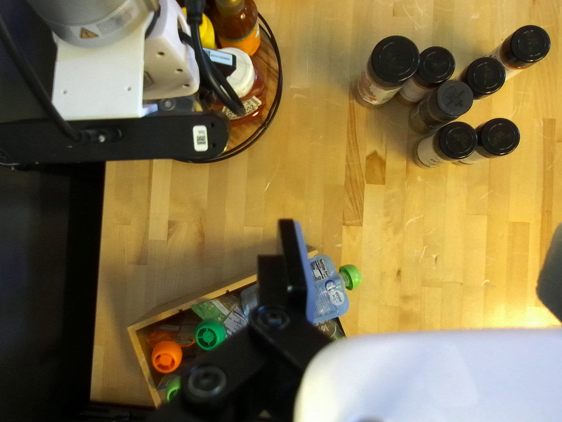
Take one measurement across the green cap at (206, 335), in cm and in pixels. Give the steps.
Physical size ≈ 3.5 cm
Endpoints: (198, 344), (220, 323)
Apparent size = √((220 - 198)² + (344 - 323)²) = 30 px
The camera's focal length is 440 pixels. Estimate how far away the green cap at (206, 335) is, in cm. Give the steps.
Distance from the camera = focal length × physical size / apparent size = 440 × 3.5 / 30 = 51.3 cm
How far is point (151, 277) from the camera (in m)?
0.653
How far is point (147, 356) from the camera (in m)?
0.536
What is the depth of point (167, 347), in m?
0.479
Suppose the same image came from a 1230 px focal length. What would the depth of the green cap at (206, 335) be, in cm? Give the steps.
Distance from the camera = focal length × physical size / apparent size = 1230 × 3.5 / 30 = 143.5 cm
